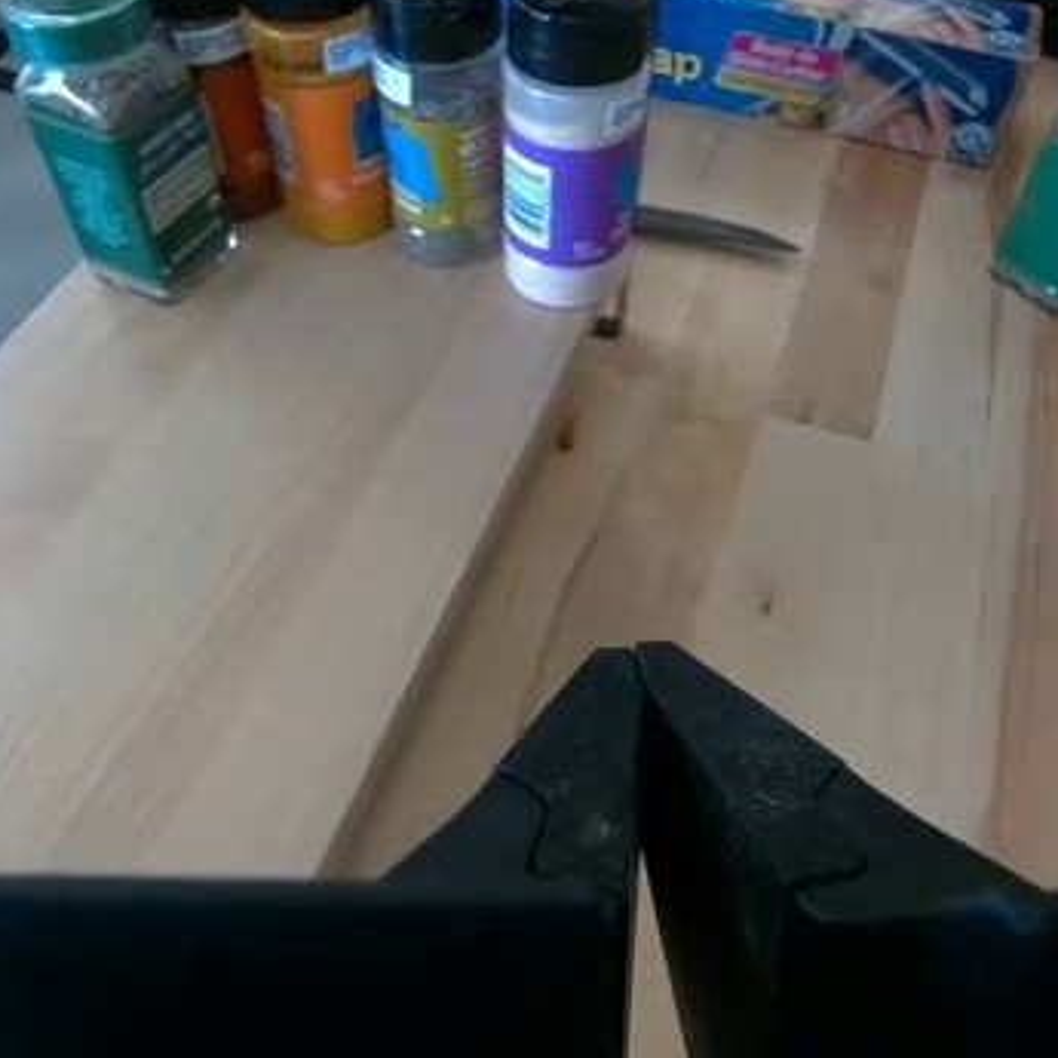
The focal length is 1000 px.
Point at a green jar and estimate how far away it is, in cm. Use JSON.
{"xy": [111, 124], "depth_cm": 31.4}
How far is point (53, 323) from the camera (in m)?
0.368
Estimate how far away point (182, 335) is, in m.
0.363
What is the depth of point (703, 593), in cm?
34.9
